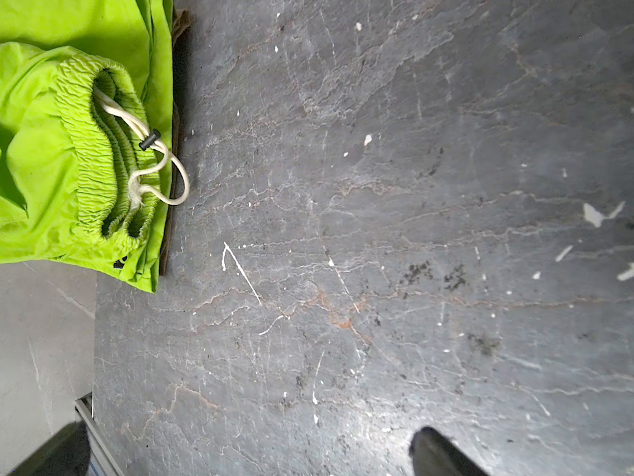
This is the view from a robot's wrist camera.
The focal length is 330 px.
**Question:** In this image, which is closer: pixel (413, 105) or pixel (243, 20)?
**Answer:** Pixel (413, 105), it seems.

**Question:** What's the range from the camera to pixel (155, 230)?
**Answer:** It's roughly 342 mm from the lens.

**Question:** Quick one: pixel (147, 386) nearer the lens than pixel (43, 123)?
**Answer:** No

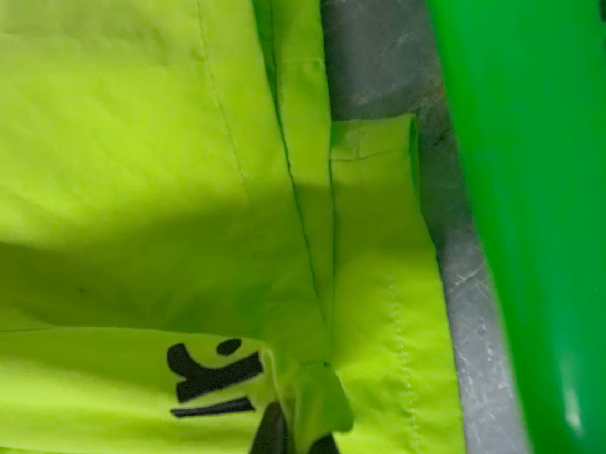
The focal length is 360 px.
**Question:** What's the range from the camera to pixel (363, 18)?
**Answer:** It's roughly 132 mm from the lens.

**Question:** Quick one: pixel (357, 366) nearer the lens than pixel (131, 56)?
**Answer:** No

